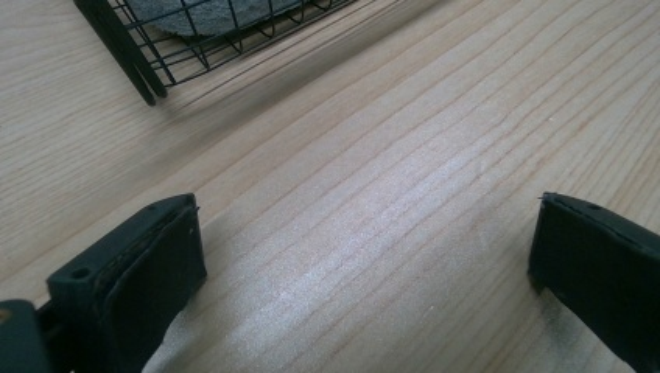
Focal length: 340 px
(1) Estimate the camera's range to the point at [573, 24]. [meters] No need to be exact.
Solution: 0.14 meters or so.
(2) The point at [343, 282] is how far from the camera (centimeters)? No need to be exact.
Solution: Roughly 9 centimeters from the viewpoint.
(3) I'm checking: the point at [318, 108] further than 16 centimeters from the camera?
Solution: no
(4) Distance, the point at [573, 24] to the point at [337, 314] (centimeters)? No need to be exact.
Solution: 15 centimeters or so.
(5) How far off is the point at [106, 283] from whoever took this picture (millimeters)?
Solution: Maybe 54 millimeters.
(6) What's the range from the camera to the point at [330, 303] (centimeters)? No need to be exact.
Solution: The point at [330, 303] sits about 9 centimeters away.
